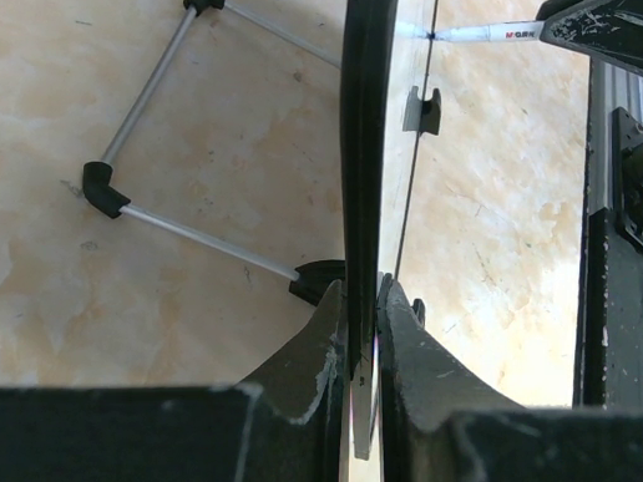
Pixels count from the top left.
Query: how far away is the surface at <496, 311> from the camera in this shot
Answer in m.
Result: 0.342
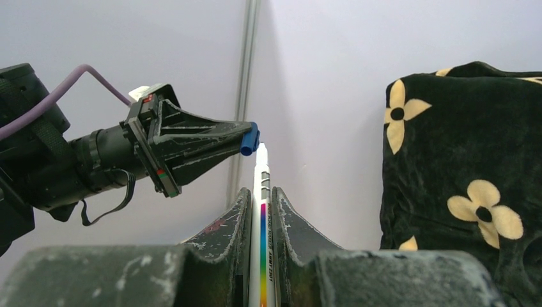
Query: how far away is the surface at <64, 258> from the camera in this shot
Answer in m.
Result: 0.033
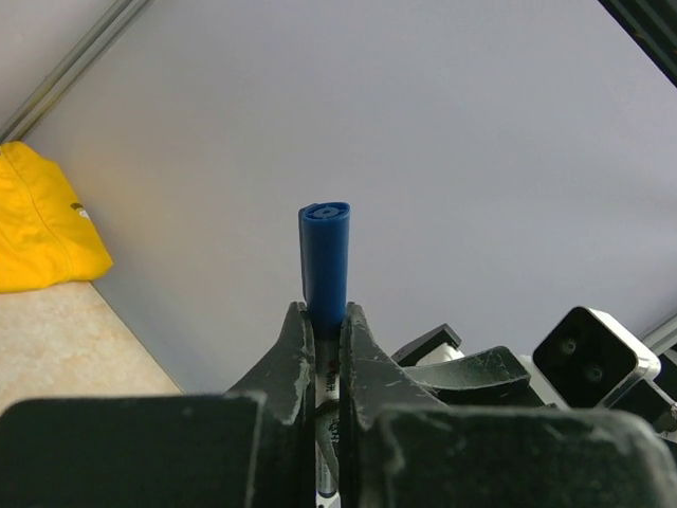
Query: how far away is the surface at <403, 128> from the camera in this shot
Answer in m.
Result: 0.765
